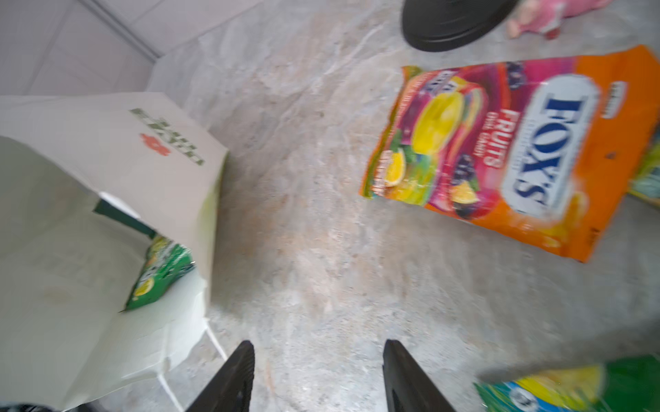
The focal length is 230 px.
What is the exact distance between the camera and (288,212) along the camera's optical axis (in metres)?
0.285

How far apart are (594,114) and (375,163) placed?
143mm

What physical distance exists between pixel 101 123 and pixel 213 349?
24.3 centimetres

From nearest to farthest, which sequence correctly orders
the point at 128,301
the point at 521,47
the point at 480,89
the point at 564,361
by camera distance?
the point at 564,361, the point at 480,89, the point at 521,47, the point at 128,301

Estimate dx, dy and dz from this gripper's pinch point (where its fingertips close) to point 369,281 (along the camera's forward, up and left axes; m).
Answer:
(0.123, -0.002, -0.049)

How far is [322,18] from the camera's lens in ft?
1.163

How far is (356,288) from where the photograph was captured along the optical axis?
0.221 m

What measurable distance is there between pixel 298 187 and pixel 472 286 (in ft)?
0.657

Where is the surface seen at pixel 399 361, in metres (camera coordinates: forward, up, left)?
(0.077, -0.044, -0.027)

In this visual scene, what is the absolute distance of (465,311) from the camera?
177 mm

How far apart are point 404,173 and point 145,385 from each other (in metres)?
0.420

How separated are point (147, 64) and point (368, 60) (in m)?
0.729

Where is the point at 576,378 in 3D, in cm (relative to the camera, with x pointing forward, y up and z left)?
(13.3, -8.5, -14.9)

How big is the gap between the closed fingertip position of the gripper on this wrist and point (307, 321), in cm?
14.8

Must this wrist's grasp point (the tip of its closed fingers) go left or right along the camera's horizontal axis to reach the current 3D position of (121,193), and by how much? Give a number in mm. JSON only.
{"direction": "left", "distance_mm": 121}

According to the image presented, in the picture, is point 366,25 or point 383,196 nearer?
point 383,196

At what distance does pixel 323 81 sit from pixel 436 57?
139 mm

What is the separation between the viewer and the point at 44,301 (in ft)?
0.760

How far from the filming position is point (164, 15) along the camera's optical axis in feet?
1.874

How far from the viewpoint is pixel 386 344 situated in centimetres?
8.9

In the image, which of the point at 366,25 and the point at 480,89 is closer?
the point at 480,89

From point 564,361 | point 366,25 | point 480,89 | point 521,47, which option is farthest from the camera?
point 366,25

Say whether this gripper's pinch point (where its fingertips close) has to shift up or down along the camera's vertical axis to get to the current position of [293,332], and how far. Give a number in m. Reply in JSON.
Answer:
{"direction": "down", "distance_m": 0.057}

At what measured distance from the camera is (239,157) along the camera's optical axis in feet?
1.178

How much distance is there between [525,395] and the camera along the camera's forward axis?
0.462 ft

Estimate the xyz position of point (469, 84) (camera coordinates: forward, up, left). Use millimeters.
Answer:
(182, 100, -119)

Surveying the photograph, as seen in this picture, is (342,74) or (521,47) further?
(342,74)
